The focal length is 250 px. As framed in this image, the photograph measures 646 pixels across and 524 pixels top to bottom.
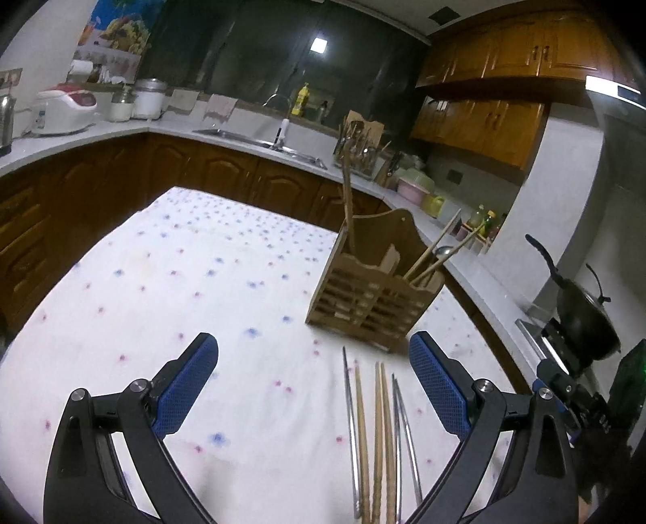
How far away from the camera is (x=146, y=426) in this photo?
0.157 ft

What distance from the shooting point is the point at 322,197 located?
1338 millimetres

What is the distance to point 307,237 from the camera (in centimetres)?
58.5

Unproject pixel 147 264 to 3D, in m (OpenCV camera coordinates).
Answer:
(-0.235, -0.001, 0.304)

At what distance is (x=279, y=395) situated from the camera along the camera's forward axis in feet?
0.753

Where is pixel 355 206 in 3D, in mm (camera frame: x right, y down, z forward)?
(251, -330, 1377)

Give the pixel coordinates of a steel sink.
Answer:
(258, 142)

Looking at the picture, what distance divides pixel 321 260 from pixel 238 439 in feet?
1.266

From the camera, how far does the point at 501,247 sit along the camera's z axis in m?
0.816

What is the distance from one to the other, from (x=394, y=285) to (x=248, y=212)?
415 millimetres

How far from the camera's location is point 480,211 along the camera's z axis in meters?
1.135

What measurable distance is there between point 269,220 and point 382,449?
0.524 meters

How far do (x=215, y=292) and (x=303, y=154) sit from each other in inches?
62.86

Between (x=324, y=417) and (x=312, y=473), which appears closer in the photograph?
(x=312, y=473)

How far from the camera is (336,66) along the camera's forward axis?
58.93 inches

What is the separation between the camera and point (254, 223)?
545mm

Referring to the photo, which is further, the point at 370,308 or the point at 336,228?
the point at 336,228

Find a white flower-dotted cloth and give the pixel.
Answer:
(181,282)

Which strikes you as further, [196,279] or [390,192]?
[390,192]
